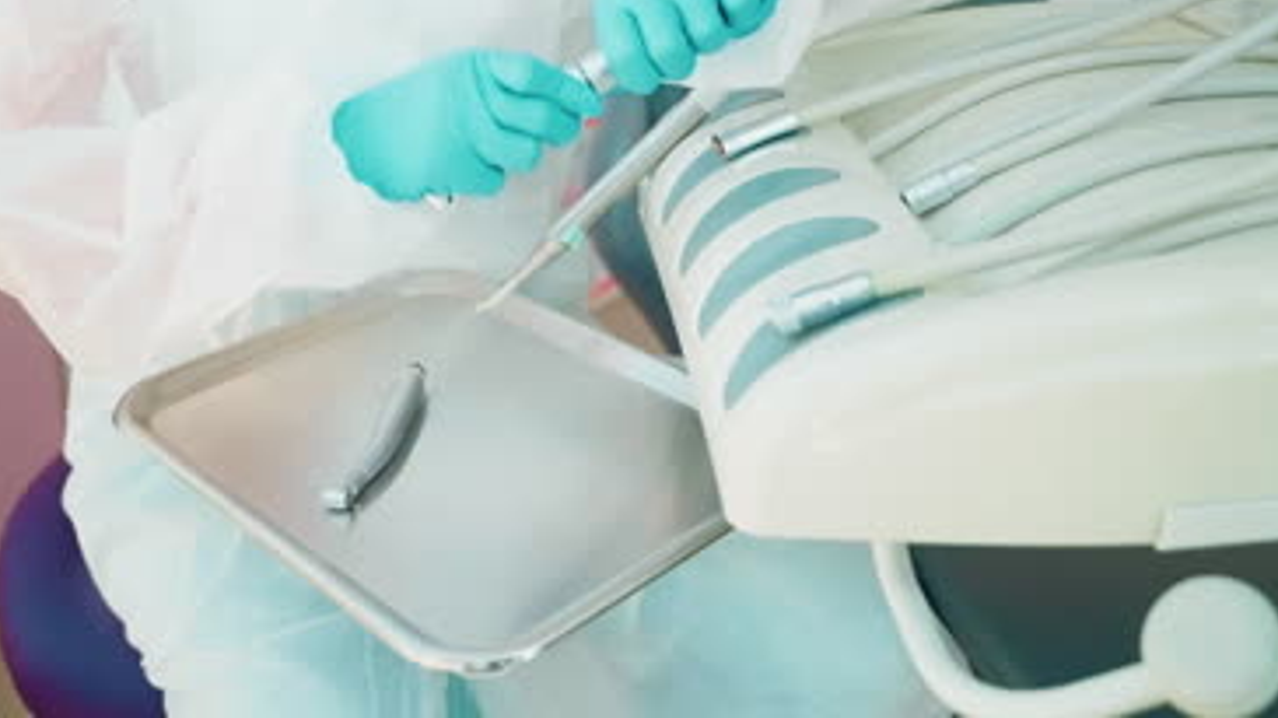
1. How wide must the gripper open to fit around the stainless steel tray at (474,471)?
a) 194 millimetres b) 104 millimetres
a
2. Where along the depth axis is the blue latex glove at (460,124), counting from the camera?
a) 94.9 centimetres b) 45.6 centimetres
a
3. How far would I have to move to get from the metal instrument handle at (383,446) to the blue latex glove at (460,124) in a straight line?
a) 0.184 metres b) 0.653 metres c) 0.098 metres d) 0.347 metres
a
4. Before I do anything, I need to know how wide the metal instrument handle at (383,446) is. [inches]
0.5 inches
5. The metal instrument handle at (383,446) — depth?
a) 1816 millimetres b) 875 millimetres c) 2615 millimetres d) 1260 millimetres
b
